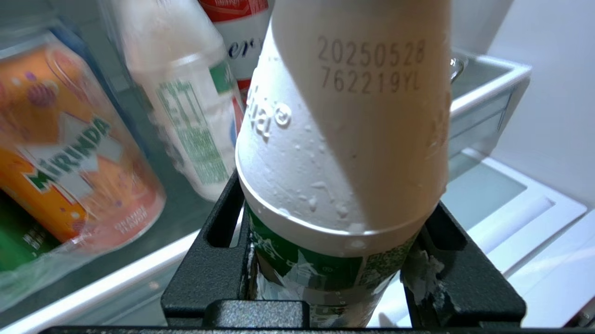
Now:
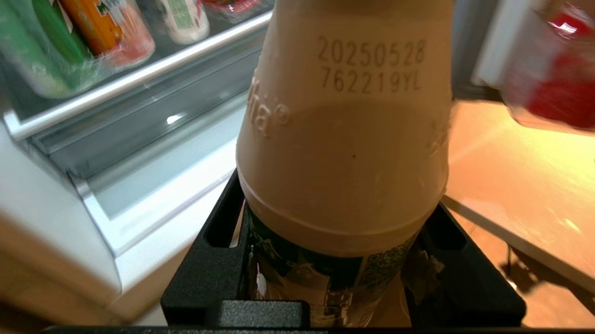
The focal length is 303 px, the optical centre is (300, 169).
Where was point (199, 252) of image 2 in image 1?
on the gripper
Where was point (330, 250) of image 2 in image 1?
on the gripper
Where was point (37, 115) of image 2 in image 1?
out of view
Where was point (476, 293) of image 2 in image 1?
on the gripper
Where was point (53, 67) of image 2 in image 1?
out of view
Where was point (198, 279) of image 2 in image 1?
on the gripper
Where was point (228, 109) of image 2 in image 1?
hidden
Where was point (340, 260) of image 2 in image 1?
on the gripper
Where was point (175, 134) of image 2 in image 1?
hidden
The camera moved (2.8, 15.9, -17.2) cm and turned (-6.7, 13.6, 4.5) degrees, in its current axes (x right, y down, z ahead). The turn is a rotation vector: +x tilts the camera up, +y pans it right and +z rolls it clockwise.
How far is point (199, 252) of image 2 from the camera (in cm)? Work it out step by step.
Match in image 1: it moves with the camera, so can't triangulate
Depth by eye ≈ 8.0 cm
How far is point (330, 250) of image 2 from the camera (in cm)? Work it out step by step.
Match in image 1: it moves with the camera, so can't triangulate
Depth by eye ≈ 7.4 cm
